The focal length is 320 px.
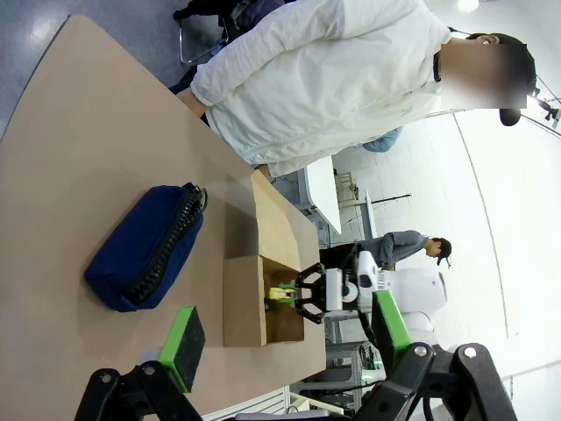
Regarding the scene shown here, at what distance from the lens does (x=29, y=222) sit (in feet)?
0.912

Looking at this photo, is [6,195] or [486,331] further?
[486,331]

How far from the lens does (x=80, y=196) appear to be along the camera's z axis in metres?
0.354

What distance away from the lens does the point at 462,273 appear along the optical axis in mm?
3816

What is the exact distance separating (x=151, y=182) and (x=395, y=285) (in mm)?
488

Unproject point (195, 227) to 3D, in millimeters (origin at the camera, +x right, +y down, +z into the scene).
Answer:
(-124, 18, 444)

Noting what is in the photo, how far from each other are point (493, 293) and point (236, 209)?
4.216 m

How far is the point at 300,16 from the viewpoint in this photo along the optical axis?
1.873 feet

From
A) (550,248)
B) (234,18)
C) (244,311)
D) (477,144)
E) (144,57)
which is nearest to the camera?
(244,311)

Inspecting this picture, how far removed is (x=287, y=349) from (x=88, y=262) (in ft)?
2.132

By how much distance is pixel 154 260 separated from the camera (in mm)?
344

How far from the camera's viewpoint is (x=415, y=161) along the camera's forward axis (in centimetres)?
455.4

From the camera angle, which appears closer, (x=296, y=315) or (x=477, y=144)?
(x=296, y=315)

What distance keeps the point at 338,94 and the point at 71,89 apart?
0.555 m

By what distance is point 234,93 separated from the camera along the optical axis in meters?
0.734

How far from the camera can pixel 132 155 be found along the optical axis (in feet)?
1.489

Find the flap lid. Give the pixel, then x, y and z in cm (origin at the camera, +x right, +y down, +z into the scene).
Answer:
[273, 224], at (-1.8, 2.1, 73.3)

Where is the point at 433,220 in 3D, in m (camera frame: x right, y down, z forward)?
(2.171, 0.079, 4.192)
